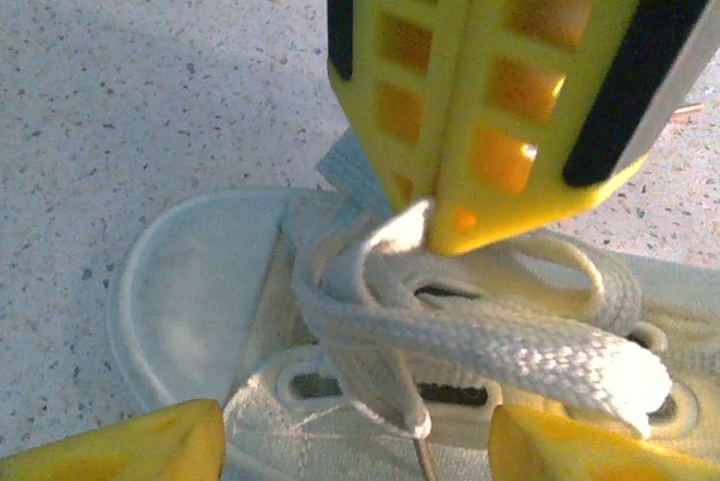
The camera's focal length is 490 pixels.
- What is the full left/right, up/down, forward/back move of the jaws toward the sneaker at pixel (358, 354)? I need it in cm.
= 0.0 to the right, then 1.5 up, then 0.4 forward
